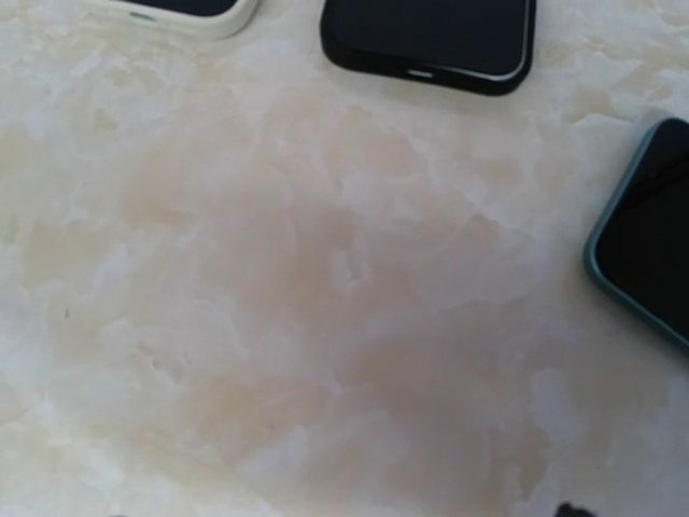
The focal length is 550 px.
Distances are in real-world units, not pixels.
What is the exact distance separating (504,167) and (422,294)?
0.053 meters

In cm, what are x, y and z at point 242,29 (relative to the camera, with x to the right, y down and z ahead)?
(-3.6, -8.6, 19.6)

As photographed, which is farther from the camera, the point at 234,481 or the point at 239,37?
the point at 239,37

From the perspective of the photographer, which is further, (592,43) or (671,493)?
(592,43)

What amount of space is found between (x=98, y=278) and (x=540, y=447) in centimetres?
15.5

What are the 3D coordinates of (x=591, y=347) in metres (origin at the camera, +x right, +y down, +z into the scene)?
(0.082, 0.029, 0.169)

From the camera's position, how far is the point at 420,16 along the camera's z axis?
7.21 inches

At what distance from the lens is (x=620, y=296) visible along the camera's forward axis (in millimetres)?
164

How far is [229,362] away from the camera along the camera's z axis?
16.9 cm

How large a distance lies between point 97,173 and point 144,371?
2.82 inches

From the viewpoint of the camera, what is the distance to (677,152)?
0.563 ft

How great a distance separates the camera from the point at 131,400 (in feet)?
0.548

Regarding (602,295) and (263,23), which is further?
(263,23)

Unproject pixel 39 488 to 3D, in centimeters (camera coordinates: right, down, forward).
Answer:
(-10.0, 7.6, 16.1)

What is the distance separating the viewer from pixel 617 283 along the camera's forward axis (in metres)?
0.164

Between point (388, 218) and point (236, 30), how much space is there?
91mm

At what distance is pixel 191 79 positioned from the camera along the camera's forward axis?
19.2cm

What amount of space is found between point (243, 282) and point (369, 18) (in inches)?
3.98

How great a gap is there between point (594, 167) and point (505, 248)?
4.6 centimetres

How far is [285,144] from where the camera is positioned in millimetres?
185

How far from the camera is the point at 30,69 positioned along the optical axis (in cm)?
19.5
